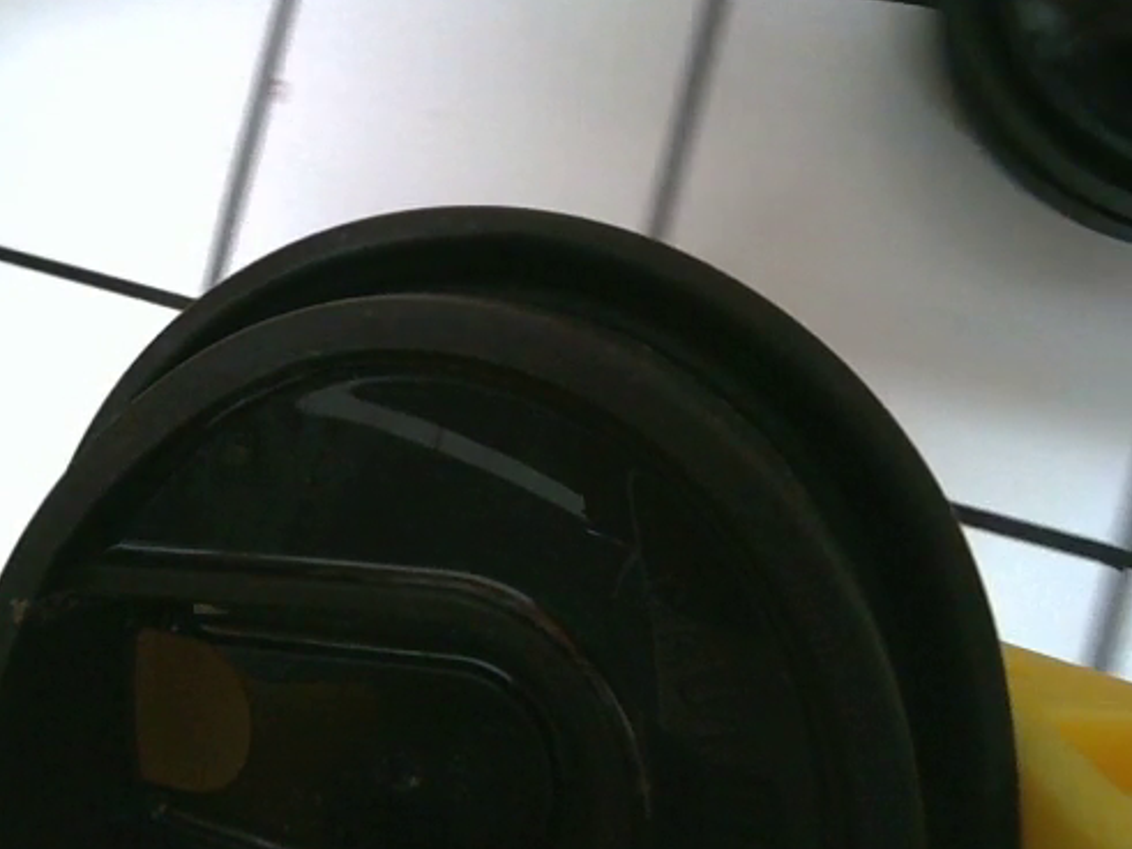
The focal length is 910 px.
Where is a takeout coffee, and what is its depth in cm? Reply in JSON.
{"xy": [492, 612], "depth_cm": 6.7}
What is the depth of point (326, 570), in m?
0.072
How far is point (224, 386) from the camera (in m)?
0.074
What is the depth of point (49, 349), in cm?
23.4
